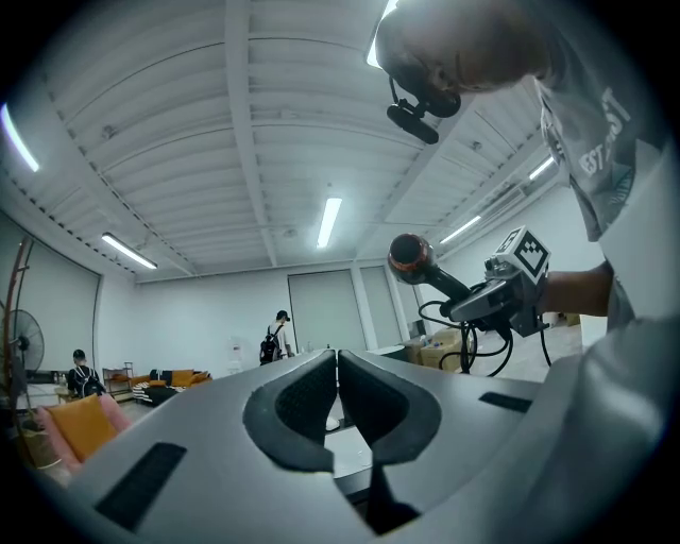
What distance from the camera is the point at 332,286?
3.863m

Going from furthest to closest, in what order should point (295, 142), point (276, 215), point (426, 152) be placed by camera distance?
point (276, 215) → point (426, 152) → point (295, 142)

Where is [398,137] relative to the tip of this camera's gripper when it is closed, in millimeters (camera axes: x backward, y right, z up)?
(-1277, 654, 1528)

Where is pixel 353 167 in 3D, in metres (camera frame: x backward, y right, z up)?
(-1.720, 0.178, 1.260)

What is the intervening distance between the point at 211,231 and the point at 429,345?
4406mm

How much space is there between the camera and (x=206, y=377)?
89.22 inches

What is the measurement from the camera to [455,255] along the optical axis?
185.42 inches

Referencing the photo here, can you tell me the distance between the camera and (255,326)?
3.027 meters

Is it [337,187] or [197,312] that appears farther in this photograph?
[197,312]

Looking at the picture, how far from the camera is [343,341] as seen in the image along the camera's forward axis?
11.380 feet

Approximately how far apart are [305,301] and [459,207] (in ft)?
13.145

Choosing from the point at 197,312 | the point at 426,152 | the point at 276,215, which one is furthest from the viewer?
the point at 197,312

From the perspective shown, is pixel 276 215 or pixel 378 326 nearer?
pixel 276 215

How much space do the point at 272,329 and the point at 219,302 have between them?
1.603 m

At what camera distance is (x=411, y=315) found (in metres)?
4.014

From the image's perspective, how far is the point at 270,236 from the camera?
253.8 cm

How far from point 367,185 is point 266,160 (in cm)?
132.0

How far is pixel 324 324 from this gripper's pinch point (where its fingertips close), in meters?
3.593

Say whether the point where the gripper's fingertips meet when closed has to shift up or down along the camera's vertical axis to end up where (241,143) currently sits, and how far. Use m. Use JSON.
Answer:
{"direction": "up", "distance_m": 1.139}

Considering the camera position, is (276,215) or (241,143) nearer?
(241,143)

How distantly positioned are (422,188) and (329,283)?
9.122ft

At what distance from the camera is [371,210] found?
102.74 inches

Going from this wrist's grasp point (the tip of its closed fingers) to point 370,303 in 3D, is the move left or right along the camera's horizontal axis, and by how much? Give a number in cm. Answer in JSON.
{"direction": "right", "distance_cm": 78.2}

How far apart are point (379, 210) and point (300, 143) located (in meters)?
1.748

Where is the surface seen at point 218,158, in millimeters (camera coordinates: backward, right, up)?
(-1188, -1210, 1145)

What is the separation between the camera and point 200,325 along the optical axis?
269.6cm

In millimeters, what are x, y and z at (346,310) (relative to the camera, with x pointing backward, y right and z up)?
(-3745, 202, -924)
